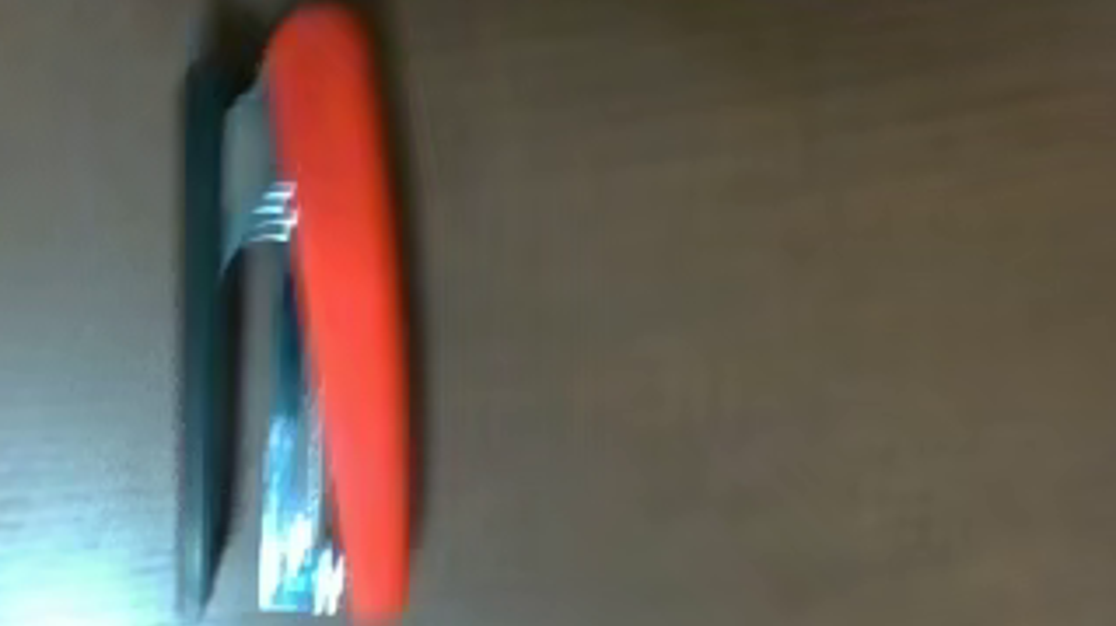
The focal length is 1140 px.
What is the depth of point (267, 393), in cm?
20.0
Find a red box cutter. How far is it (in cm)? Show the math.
Position in the image: (288, 183)
Opposite edges: (295, 12), (295, 610)
Span in the image = 610 - 12 = 598 px
Actual span ≈ 10.2 cm
Distance = focal length * actual span / span in the image = 1140 * 10.2 / 598 = 19.4 cm
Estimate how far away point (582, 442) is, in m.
0.214
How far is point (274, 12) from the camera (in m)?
0.193
